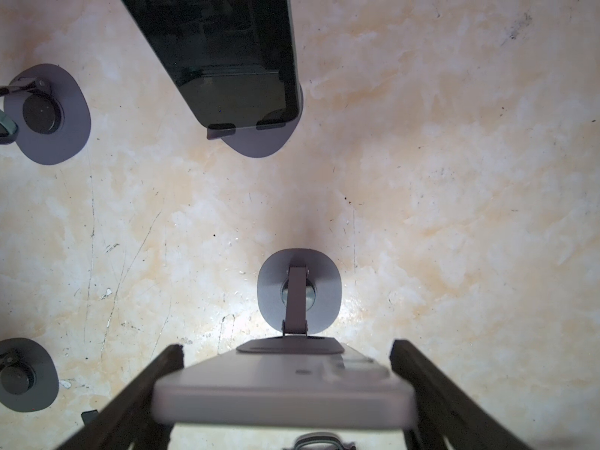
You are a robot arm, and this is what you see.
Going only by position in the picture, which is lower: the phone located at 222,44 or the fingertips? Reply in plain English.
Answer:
The fingertips are lower in the picture.
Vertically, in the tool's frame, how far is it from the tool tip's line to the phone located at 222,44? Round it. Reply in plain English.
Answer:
Move 4 inches up.
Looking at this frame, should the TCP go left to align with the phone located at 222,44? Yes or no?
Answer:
yes
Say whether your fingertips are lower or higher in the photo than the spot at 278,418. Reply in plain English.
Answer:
The fingertips are higher in the photo.
